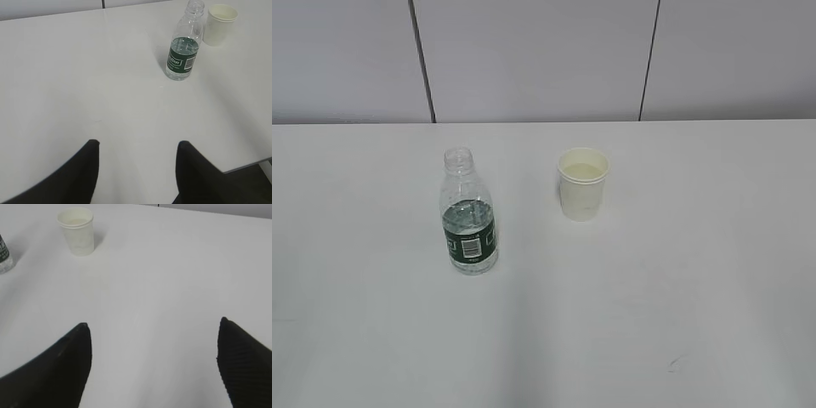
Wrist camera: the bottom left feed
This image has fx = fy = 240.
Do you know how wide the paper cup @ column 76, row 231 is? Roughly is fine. 6 cm
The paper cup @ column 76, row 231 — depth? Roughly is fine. 46 cm
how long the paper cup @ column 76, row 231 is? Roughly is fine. 10 cm
